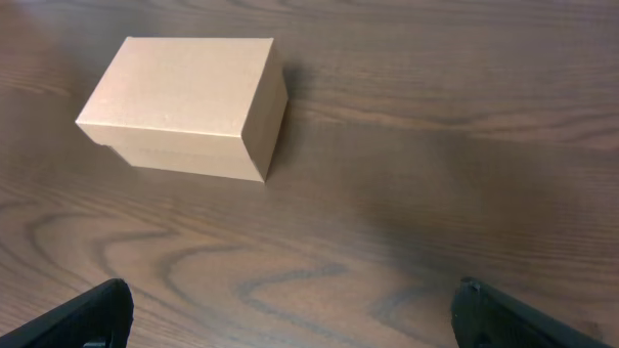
How far forward until the jaws are level with the box near (x=183, y=111)?

261 mm

Give the horizontal offset in the image from the fingertips to the box near (x=183, y=111).

107 mm to the left

